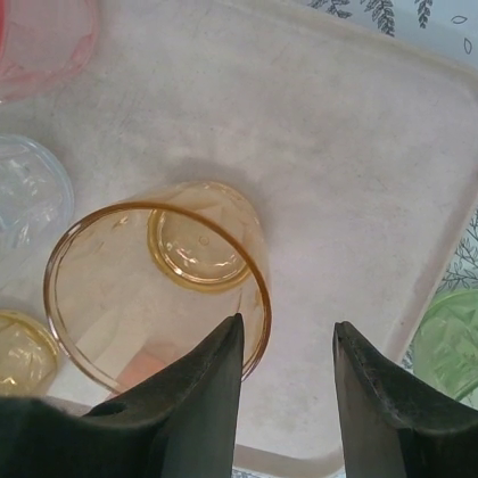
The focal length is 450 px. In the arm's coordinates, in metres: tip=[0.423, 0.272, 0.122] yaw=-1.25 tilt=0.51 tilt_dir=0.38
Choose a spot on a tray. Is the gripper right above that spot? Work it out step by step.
Tray: pixel (360, 171)
Where the gripper would land: (297, 239)
Error right in the picture ≈ 0.031 m
Error up in the picture ≈ 0.037 m
Picture right, in the arm's axes = (cos(yaw), sin(yaw)) = (cos(-1.25), sin(-1.25)) = (0.315, -0.949)
Picture up, in the arm's axes = (-sin(yaw), cos(yaw)) = (0.949, 0.315)
Move = error right × picture right + error up × picture up = 0.031 × (0.315, -0.949) + 0.037 × (0.949, 0.315) = (0.045, -0.018) m
New position = tip + move = (0.423, 0.272) + (0.045, -0.018) = (0.468, 0.254) m
Distance to move = √(0.045² + (-0.018)²) = 0.048 m
Lined up (within 0.02 m)? 0.048 ≥ 0.02, so no
